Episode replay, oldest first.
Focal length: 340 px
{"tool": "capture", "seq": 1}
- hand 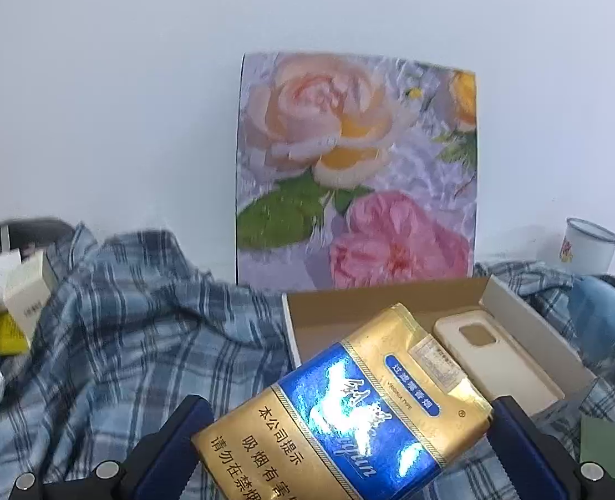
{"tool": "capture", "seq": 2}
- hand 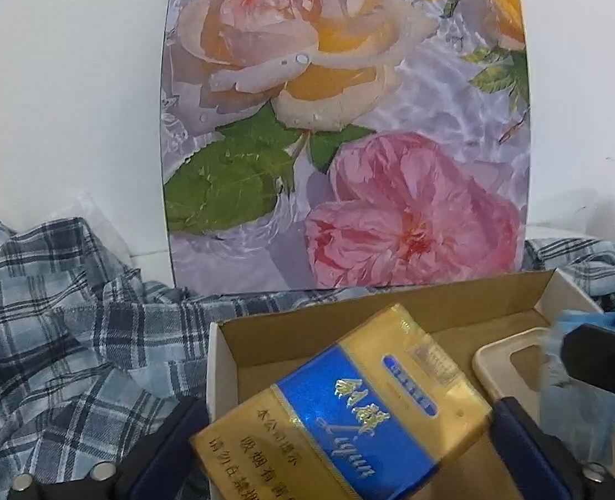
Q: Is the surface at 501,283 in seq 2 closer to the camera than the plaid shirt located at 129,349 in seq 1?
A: Yes.
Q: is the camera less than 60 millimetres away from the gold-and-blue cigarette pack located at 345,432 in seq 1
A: No.
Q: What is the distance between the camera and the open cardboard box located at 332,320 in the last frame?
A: Approximately 188 millimetres.
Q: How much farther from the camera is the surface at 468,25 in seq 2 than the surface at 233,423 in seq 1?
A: 120 millimetres.
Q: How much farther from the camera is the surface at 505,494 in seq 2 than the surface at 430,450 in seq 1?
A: 28 millimetres.
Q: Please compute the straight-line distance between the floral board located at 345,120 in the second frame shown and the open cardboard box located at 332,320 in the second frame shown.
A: Approximately 142 millimetres.
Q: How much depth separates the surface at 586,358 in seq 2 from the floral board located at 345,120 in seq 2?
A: Approximately 154 millimetres.
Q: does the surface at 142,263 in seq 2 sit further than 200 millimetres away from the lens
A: Yes.
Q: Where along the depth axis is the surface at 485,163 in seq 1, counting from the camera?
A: Approximately 479 millimetres.
